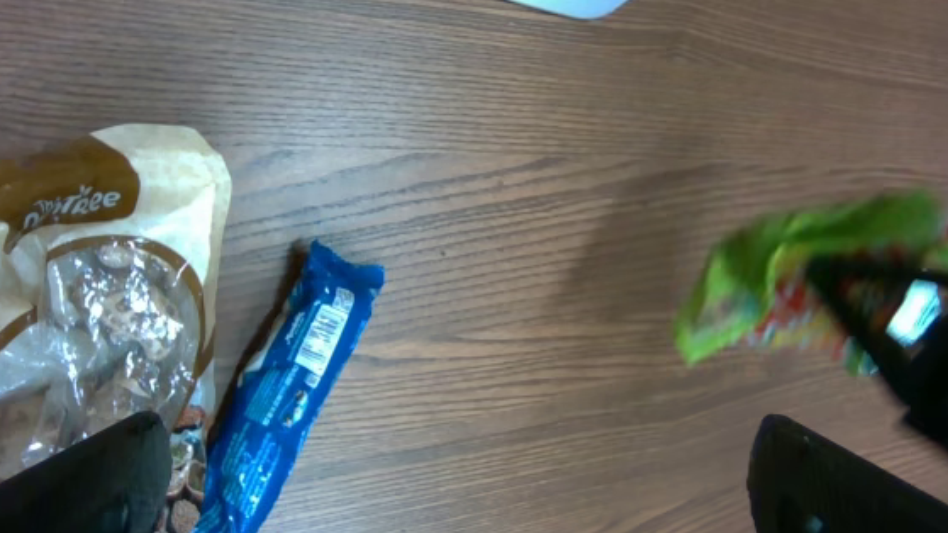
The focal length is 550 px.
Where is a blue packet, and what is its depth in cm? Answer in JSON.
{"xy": [289, 375], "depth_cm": 29.2}
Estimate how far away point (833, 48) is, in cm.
50.2
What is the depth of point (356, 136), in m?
0.336
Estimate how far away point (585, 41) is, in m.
0.395
